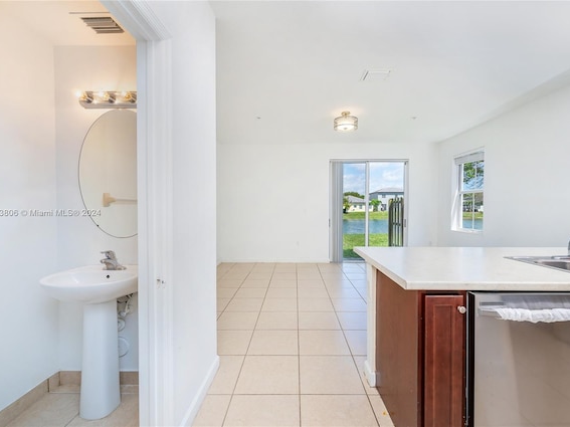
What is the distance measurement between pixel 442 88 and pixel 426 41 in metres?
1.08

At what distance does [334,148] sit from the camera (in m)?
5.28

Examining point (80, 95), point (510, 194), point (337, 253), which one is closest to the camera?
point (80, 95)

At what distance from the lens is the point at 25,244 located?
1.53 meters

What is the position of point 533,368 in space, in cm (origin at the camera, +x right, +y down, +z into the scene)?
(101, 63, 98)

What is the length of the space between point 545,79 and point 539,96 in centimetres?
53

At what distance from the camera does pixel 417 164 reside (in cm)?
529

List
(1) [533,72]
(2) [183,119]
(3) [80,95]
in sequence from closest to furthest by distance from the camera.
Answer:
(2) [183,119] → (3) [80,95] → (1) [533,72]

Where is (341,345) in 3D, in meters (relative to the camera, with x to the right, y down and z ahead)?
(0.50, 1.15, 2.16)

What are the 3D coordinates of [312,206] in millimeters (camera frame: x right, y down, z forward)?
(591, -151, 5306)

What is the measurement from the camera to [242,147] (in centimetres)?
536

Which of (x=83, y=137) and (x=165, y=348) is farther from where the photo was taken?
(x=83, y=137)

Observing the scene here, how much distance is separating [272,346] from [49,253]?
1.73 meters

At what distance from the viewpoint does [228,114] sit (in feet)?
12.1

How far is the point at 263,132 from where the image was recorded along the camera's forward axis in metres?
4.57

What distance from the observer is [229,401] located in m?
1.56

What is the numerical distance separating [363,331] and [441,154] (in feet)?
14.7

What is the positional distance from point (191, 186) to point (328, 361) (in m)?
1.65

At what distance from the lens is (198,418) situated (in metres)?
1.44

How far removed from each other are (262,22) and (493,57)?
2.10m

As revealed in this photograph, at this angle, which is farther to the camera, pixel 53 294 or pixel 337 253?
pixel 337 253

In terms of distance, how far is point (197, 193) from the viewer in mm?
1523

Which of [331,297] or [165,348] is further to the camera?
[331,297]
